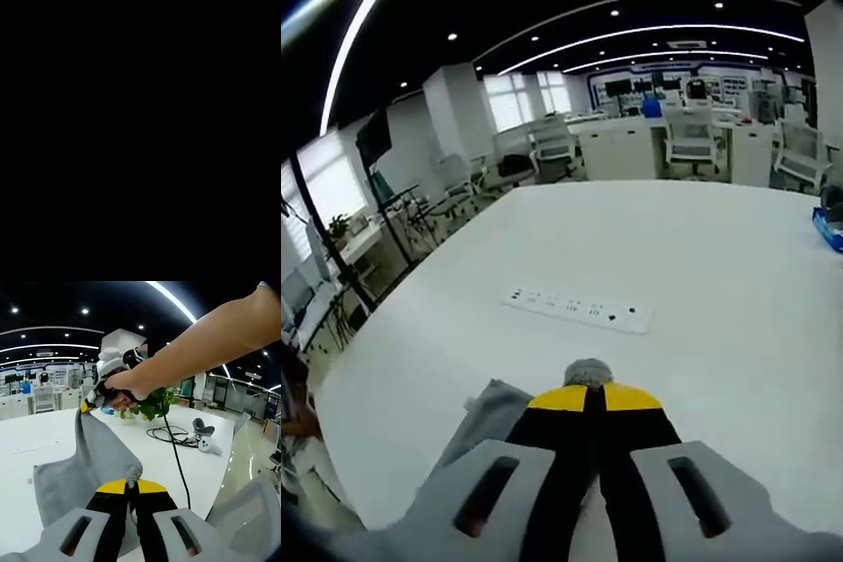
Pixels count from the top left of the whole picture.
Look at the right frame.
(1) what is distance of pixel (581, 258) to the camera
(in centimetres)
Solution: Somewhere near 53 centimetres.
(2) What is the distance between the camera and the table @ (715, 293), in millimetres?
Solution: Depth: 354 millimetres.
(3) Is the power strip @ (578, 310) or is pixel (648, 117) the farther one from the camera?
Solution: pixel (648, 117)
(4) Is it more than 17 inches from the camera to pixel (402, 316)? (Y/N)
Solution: Y
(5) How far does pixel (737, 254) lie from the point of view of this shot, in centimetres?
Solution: Pixel (737, 254) sits about 40 centimetres away.
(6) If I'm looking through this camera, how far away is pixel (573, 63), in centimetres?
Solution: That's 497 centimetres.
